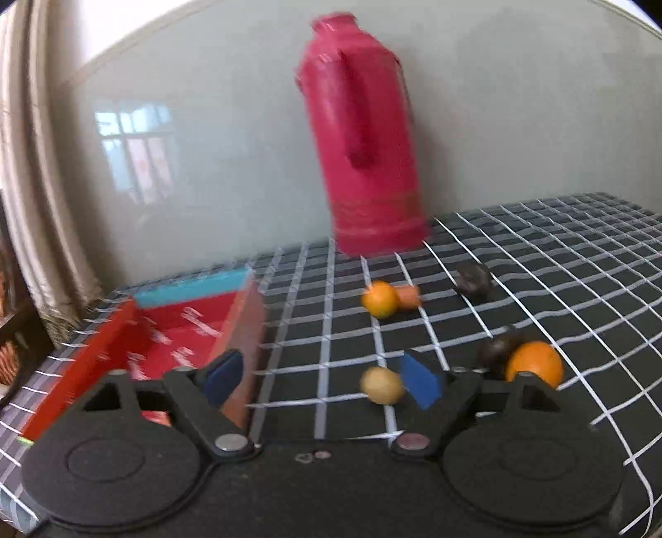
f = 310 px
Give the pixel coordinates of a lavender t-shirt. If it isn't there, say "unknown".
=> unknown
In the actual world, the surface at [246, 294] is how far from the open red box located at [244, 331], in centimetres? No need to be exact. If it isn't there, say "unknown".
=> 4
Do you see a dark fruit anywhere? Answer yes or no.
=> yes
Locate the tall red thermos with one point. If it isn't there, say "unknown".
=> [364, 137]
